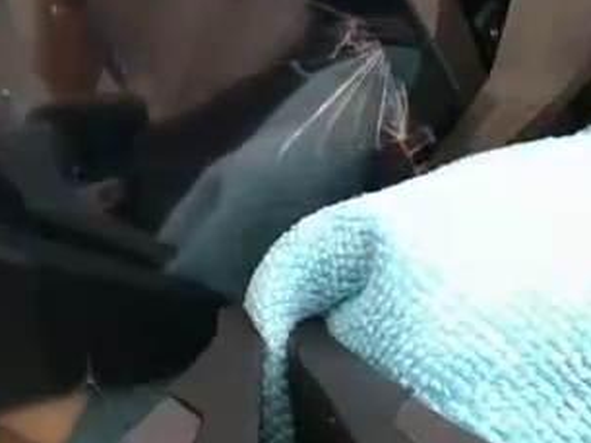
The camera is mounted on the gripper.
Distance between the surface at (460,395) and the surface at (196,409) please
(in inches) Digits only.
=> 1.6
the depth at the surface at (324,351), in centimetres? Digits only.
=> 8.8
